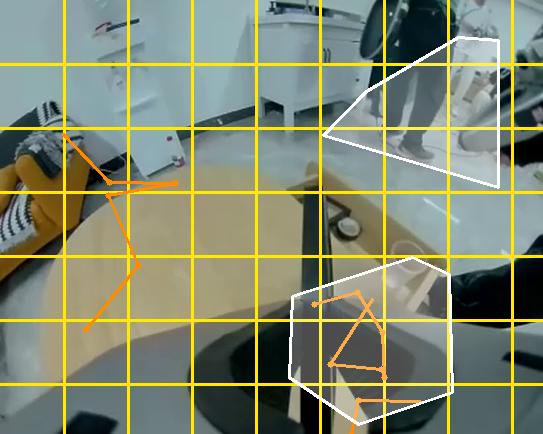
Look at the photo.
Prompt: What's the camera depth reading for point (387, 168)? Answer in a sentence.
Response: Its depth is about 1050 millimeters.

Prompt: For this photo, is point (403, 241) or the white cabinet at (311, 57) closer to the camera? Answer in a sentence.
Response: Point (403, 241) is closest.

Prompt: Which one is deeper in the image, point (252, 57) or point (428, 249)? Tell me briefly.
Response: Point (252, 57).

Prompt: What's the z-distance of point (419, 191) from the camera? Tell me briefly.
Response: Somewhere near 908 millimeters.

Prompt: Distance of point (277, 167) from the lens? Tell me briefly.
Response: Roughly 1121 millimeters.

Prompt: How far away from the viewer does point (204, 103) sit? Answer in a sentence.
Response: I'd estimate 1358 millimeters.

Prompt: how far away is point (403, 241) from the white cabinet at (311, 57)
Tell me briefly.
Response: Best guess: 1326 millimeters.

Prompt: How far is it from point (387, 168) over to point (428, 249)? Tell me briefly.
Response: About 934 millimeters.

